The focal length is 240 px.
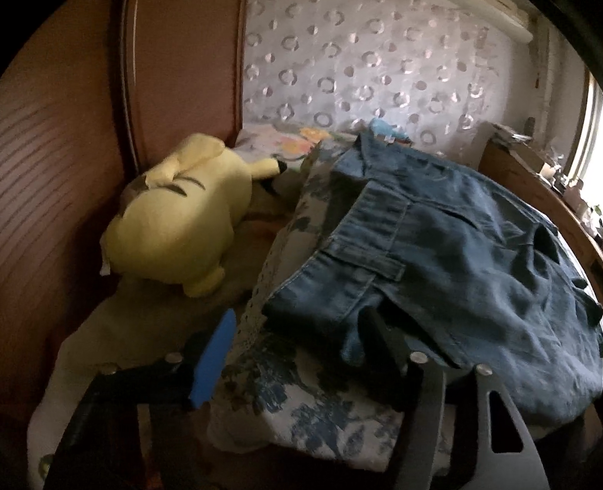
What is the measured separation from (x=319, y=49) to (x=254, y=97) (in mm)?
726

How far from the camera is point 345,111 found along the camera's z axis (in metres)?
1.83

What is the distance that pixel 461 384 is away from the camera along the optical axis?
0.181 ft

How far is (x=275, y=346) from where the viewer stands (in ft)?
0.44

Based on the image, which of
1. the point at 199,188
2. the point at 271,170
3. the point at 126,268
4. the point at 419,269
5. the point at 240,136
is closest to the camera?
the point at 419,269

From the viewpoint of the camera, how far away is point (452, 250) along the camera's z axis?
16.4 cm

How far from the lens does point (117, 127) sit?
397mm

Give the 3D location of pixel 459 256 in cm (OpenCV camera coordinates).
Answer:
(12.6, 0.8, 16.0)

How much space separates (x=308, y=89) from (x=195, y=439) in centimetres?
219.1

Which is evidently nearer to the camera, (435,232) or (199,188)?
(435,232)

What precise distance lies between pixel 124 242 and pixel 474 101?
251.3cm

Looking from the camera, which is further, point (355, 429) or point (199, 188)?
point (199, 188)

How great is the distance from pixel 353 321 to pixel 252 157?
2.473 feet

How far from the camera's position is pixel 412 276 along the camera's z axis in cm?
15.1

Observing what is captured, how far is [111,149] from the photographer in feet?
1.33

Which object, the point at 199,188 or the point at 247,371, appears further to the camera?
the point at 199,188

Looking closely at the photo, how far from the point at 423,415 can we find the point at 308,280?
0.11 meters

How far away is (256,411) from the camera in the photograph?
0.340ft

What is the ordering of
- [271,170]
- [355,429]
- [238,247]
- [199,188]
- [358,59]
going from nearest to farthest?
[355,429]
[199,188]
[238,247]
[271,170]
[358,59]

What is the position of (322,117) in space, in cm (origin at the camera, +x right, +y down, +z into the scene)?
(19.1, -112.6, 189.5)

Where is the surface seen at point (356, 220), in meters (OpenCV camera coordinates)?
(0.046, -0.021, 0.193)

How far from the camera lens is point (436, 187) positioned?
12.51 inches

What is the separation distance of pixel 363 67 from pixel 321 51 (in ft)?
1.21
